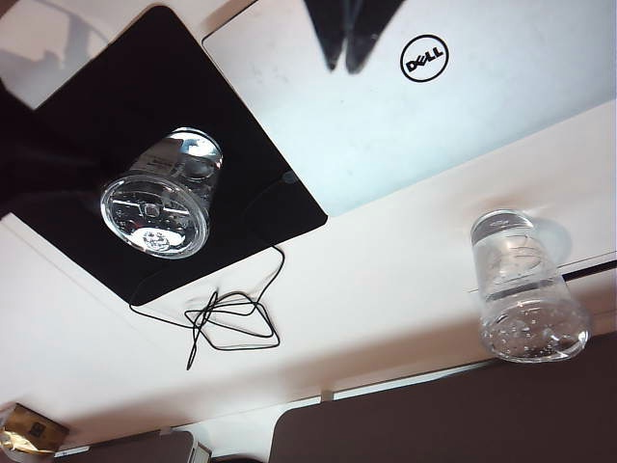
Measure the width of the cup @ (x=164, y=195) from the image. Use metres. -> 0.130 m
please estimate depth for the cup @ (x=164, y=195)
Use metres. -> 0.379 m
